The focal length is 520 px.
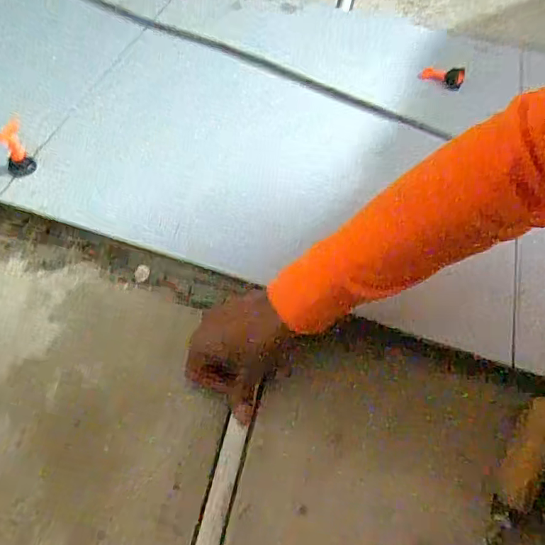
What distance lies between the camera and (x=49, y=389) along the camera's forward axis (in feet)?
1.721

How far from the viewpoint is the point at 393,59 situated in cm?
83.9

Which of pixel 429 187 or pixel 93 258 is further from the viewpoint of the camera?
pixel 93 258

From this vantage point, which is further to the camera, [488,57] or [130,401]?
[488,57]

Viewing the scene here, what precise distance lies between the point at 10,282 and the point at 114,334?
0.468ft

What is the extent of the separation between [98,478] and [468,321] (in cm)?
46.3

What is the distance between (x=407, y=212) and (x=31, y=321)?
1.344 ft

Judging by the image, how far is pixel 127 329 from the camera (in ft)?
1.837

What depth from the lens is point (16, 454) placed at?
491 mm

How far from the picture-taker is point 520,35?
0.804 m

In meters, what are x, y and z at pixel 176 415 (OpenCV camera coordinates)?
(-0.095, 0.139, 0.520)

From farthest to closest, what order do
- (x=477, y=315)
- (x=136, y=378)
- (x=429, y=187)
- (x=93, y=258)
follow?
(x=477, y=315), (x=93, y=258), (x=136, y=378), (x=429, y=187)

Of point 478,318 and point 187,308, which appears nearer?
point 187,308

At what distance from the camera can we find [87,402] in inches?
20.48

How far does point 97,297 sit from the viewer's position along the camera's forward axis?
1.899ft

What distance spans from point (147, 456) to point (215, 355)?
0.114 meters

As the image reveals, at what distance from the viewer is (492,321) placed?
0.666 m

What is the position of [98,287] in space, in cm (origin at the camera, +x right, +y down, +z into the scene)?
(-19.9, 1.6, 58.7)

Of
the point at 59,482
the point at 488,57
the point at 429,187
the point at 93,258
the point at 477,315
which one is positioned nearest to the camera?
the point at 429,187

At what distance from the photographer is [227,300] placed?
22.46 inches

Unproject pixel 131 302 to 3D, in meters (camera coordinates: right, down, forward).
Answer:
(-0.157, 0.033, 0.575)

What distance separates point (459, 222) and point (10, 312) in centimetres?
47.1

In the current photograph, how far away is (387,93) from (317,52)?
14.3cm
